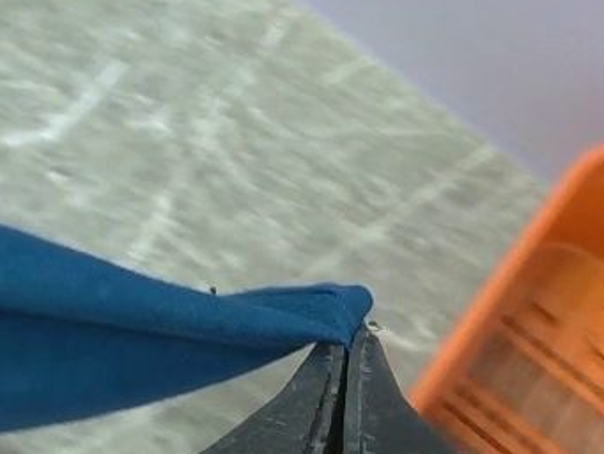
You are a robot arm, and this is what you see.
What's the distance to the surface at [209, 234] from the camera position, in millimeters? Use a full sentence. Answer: Measured from the camera, the surface at [209, 234] is 598 millimeters away.
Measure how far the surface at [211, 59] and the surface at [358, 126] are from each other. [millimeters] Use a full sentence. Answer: Measured in 3D, the distance from the surface at [211, 59] to the surface at [358, 126] is 151 millimeters.
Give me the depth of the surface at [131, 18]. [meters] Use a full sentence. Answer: Seen from the camera, the surface at [131, 18] lies at a depth of 0.677 meters.
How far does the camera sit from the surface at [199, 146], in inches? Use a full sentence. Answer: Measured from the camera, the surface at [199, 146] is 24.9 inches away.
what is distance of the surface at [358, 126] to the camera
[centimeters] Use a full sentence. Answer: The surface at [358, 126] is at a depth of 66.2 centimeters.
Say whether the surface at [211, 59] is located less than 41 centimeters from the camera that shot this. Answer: nope
